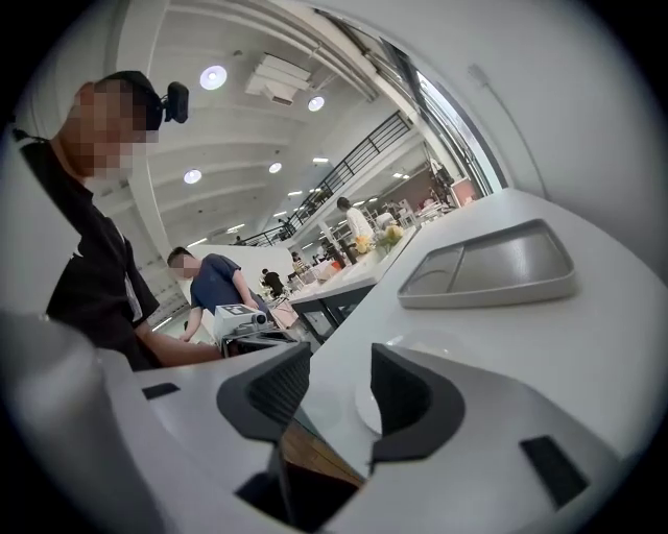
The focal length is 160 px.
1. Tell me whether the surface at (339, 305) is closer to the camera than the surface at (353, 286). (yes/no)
No
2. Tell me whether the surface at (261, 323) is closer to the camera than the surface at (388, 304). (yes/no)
Yes
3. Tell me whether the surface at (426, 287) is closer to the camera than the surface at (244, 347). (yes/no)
No
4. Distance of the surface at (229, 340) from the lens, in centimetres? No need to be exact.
21
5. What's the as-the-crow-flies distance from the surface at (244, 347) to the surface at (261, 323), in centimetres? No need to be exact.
7
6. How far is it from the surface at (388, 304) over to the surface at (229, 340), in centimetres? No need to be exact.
35
